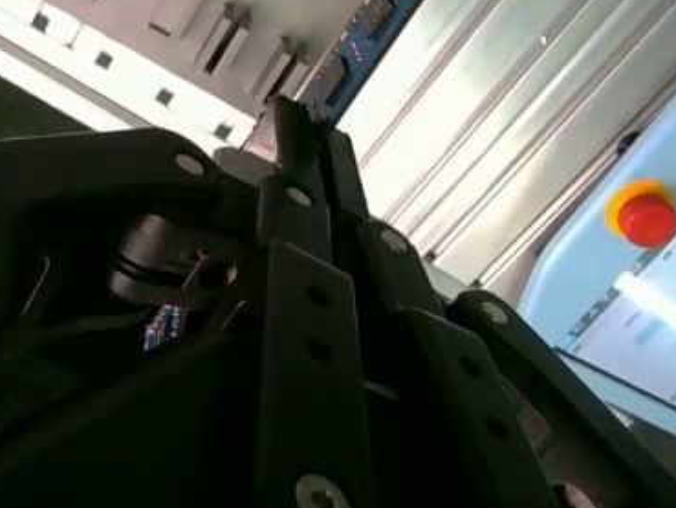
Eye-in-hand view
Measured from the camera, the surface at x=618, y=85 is 42.6 cm away.
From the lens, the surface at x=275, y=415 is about 7.5 cm away.
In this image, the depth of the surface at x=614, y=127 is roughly 43.9 cm.
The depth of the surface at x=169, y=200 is 10.7 cm.
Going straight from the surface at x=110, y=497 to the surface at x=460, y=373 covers 5.1 cm.
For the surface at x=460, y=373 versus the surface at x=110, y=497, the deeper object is the surface at x=460, y=373.
